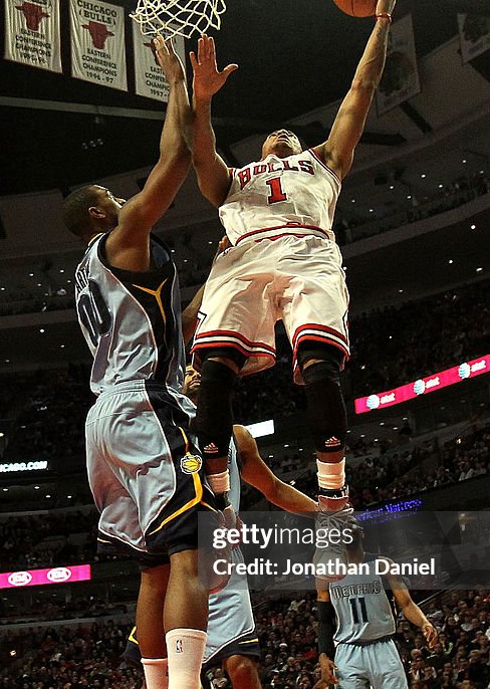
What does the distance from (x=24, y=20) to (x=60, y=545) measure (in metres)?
26.7

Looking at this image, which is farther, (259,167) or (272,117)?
(272,117)

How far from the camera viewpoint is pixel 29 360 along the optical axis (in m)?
42.5

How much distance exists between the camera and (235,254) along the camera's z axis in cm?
518

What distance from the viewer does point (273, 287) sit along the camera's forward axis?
508cm

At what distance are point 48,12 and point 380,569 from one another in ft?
37.4

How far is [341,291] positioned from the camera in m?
5.00

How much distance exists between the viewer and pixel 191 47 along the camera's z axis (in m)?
30.0

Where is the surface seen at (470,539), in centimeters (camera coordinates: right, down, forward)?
(556, 481, 2434)

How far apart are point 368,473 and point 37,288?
51.8 ft

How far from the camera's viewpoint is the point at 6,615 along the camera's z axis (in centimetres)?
3811

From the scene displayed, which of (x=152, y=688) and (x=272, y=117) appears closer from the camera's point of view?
(x=152, y=688)

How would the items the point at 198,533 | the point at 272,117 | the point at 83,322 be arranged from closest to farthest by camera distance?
the point at 198,533 < the point at 83,322 < the point at 272,117

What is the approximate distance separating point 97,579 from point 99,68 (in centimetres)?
2503

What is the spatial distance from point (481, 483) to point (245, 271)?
78.6 ft

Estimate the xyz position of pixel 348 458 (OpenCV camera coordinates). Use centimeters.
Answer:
(366, 401, 3488)

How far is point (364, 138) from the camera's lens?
1298 inches

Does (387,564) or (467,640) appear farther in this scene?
(467,640)

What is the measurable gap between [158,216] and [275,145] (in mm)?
1101

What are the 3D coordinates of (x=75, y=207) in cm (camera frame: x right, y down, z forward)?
(-90, -72, 529)

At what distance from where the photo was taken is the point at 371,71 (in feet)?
18.5

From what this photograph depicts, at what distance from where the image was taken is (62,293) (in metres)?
39.6

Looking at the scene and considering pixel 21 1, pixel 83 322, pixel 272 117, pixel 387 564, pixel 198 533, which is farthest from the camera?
pixel 272 117
